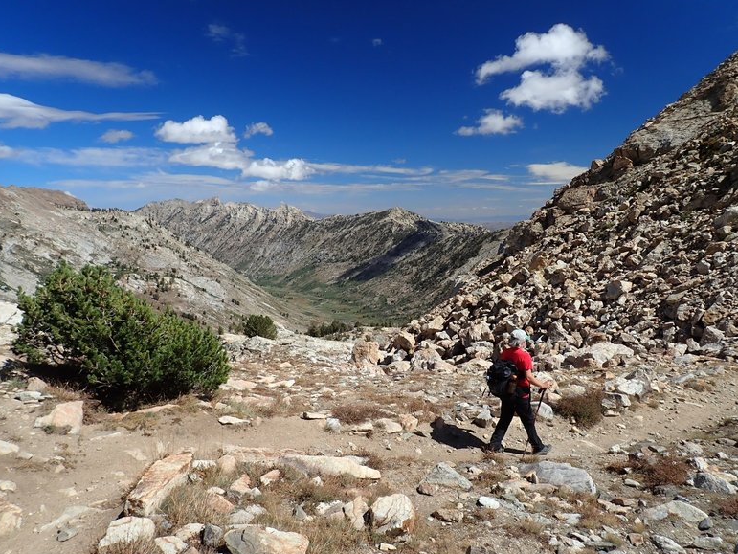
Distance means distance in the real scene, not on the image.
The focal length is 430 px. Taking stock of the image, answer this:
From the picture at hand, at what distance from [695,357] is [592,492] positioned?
9.35 metres

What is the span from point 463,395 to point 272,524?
28.7 feet

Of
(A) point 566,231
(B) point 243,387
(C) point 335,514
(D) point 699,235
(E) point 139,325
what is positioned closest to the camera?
(C) point 335,514

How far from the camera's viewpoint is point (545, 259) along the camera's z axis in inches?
914

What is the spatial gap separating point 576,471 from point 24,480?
9.30 m

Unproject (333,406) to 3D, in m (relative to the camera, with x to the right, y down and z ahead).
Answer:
(-1.04, 3.82, 12.58)

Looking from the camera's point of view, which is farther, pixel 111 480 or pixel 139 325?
pixel 139 325

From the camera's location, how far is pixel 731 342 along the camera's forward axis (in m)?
13.9

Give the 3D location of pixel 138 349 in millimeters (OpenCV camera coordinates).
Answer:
(-5947, 1882, 11053)

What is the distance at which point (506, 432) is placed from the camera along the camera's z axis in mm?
10411

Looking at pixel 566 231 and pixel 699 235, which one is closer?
pixel 699 235

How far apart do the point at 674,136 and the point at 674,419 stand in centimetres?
2495

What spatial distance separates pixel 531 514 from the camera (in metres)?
6.39

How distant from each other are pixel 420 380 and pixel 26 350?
38.9ft

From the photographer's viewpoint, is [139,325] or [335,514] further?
[139,325]

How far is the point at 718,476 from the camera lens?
23.7 feet

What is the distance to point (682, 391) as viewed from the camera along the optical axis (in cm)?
1167

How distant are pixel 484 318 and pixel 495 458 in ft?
39.8

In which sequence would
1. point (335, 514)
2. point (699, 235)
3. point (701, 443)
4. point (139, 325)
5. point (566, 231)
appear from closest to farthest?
point (335, 514)
point (701, 443)
point (139, 325)
point (699, 235)
point (566, 231)

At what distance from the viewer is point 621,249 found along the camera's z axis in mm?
20613

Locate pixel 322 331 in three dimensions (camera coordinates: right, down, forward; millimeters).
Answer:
(-8281, 9692, 75574)

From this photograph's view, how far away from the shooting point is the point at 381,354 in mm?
21503

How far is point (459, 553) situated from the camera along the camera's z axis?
5.30 m
